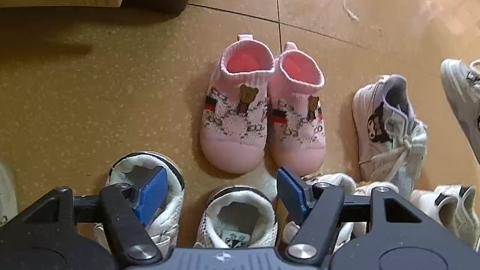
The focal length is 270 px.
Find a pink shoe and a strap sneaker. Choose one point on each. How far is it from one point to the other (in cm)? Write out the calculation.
Pink shoe: pixel (234, 127), depth ≈ 24.9 cm
Strap sneaker: pixel (391, 137), depth ≈ 26.9 cm
Offset across the image ≈ 18.4 cm
Depth offset = 26.9 - 24.9 = 2.0 cm
Total distance = √(offset across the image² + depth offset²) = √(18.4² + 2.0²) = 18.5 cm
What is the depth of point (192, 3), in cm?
36.2
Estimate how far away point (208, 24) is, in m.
0.349
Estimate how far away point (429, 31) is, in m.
0.513
